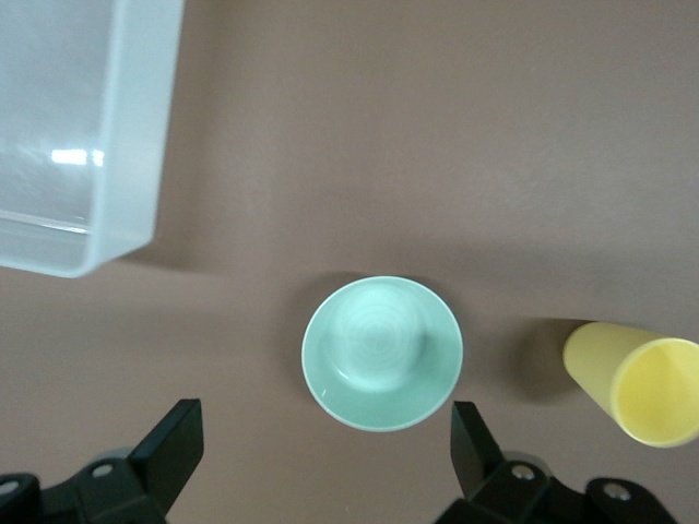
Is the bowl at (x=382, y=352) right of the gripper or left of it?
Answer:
right
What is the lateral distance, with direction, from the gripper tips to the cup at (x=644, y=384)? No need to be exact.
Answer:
241 mm right
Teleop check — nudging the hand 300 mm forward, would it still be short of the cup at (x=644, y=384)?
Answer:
no
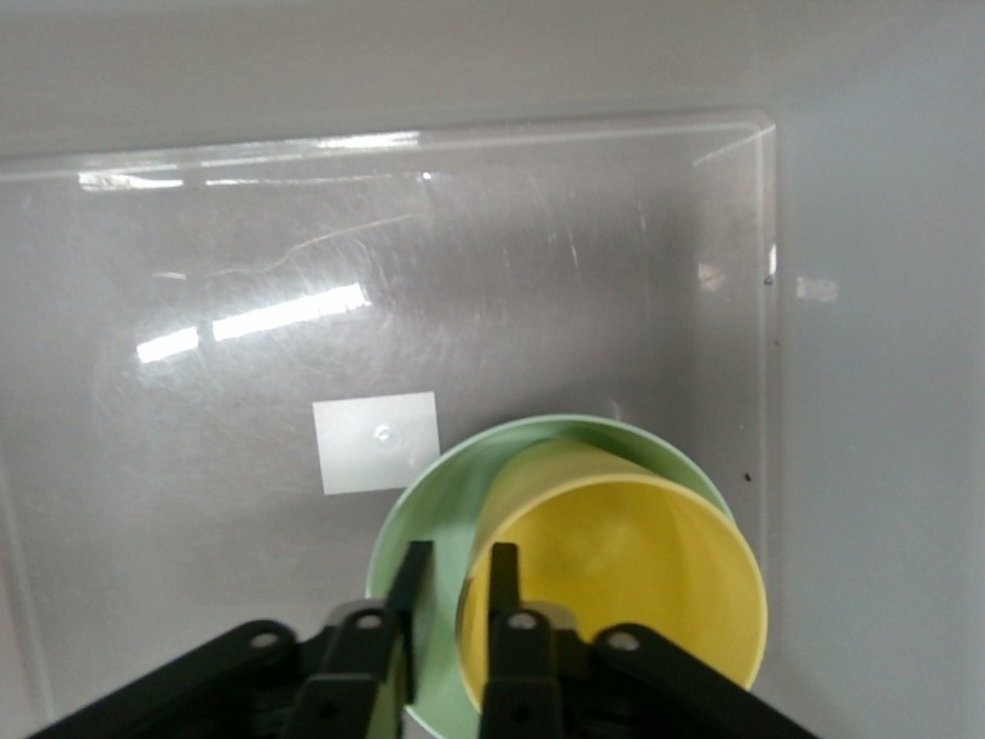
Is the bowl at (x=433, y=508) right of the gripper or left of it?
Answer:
left
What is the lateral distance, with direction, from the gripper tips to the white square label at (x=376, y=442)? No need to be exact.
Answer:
35 mm left
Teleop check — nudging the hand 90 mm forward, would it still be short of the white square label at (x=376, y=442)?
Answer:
no
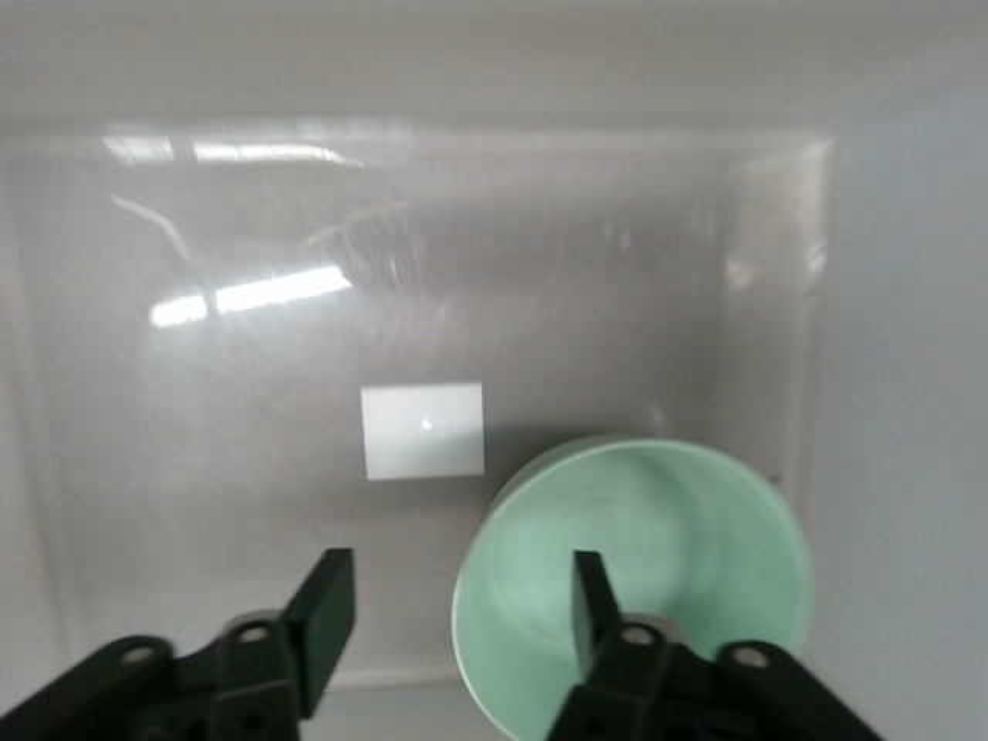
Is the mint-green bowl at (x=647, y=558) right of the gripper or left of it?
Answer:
right
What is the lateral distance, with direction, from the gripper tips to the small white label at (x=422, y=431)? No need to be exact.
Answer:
19 mm left
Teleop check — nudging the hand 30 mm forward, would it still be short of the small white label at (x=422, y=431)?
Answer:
yes
